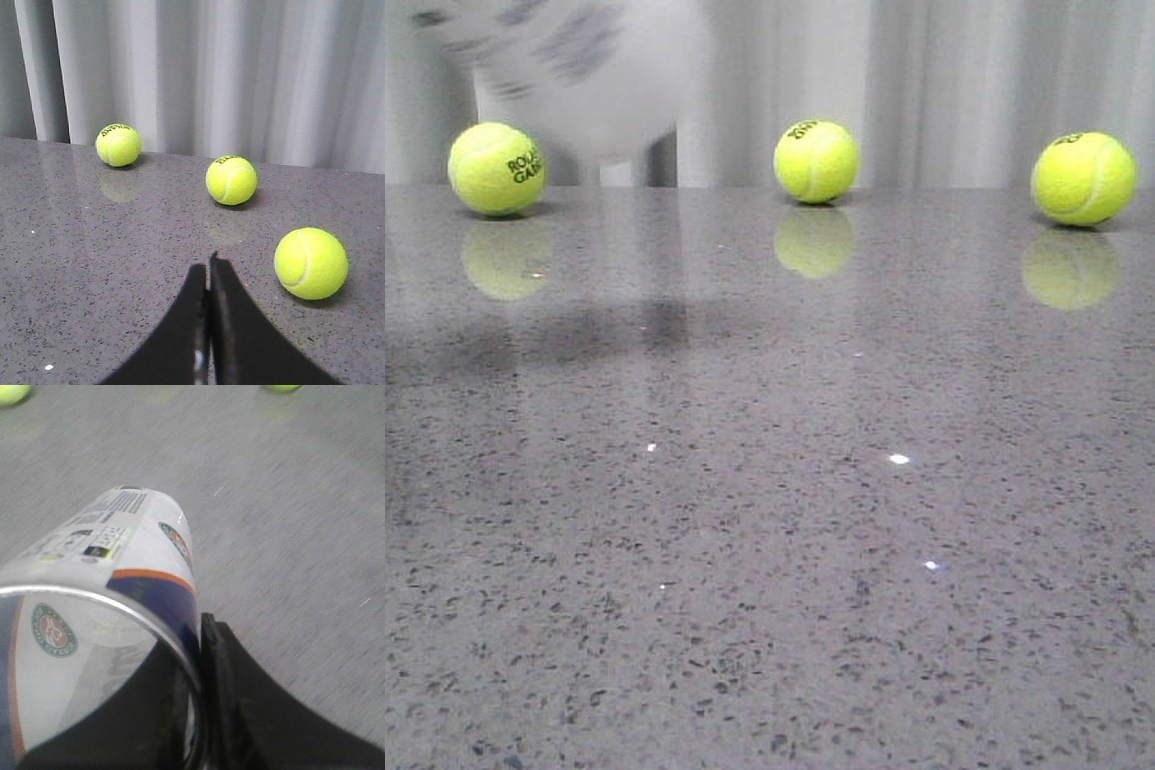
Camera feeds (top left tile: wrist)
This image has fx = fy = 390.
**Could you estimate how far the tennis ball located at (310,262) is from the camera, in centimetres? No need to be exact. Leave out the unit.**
35

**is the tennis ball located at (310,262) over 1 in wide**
yes

